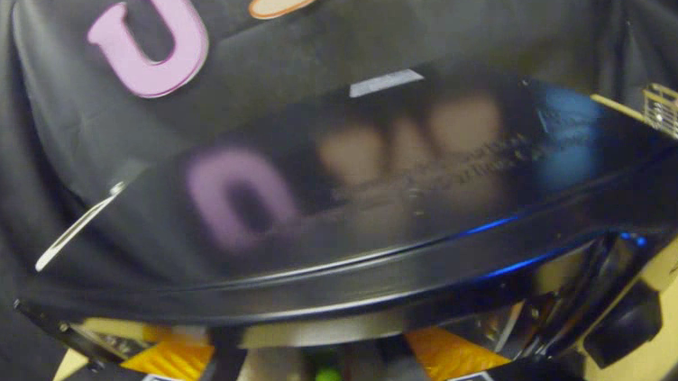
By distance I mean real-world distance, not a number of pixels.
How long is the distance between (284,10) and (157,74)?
0.29 m

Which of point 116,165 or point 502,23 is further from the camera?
point 116,165

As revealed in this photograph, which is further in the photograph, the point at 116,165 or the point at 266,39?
the point at 116,165

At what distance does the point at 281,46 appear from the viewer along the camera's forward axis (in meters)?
0.45

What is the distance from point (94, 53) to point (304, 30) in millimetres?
501

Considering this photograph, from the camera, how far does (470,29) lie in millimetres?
410

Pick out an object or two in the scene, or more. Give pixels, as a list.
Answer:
- dark knob [627,322]

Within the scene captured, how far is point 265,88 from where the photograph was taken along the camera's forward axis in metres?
0.49

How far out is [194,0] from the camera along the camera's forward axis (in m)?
0.38

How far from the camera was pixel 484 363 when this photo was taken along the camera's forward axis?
69 mm

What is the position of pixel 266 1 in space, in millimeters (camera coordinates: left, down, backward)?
(117, -370, -392)

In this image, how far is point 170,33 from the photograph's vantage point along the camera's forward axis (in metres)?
0.42

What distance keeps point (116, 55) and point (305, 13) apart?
1.387 feet

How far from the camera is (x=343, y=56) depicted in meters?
0.46

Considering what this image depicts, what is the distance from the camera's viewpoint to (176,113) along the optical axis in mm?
520

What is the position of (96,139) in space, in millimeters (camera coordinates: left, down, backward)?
(580, -146, -523)

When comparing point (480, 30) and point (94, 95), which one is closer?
point (480, 30)

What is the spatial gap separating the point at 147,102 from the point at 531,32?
79.2 centimetres
